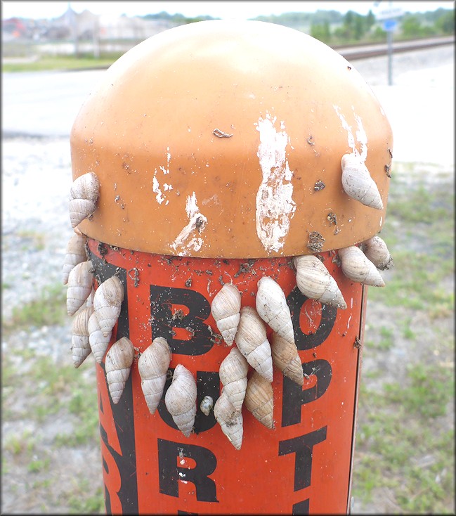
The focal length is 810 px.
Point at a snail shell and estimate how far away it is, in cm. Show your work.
Location: (154, 371)
Edge pixels: (150, 413), (158, 337)
Size in pixels = √((158 - 150)² + (413 - 337)²) = 76 px
Real size ≈ 2.4 cm
Depth = focal length · real size / size in pixels = 810 · 2.4 / 76 = 25.6 cm
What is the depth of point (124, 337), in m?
0.268
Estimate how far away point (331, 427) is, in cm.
28.1
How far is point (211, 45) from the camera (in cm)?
25.5
